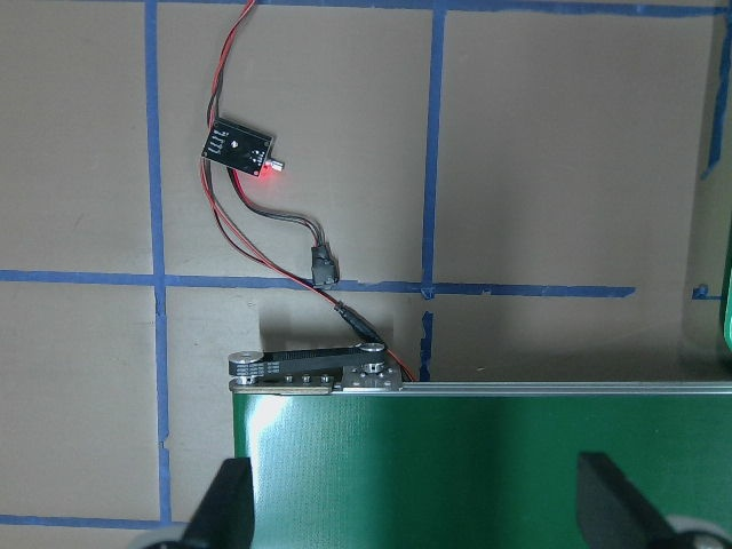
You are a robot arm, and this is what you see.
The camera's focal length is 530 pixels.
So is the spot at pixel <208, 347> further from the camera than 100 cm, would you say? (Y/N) N
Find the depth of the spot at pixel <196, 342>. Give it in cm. Depth: 48.6 cm.
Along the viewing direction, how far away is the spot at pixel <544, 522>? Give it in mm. Around 430 mm.
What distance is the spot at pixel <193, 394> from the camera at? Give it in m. 0.493 m or so.
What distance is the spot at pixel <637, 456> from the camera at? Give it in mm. Looks like 422 mm.
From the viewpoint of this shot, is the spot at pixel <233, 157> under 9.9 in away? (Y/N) N
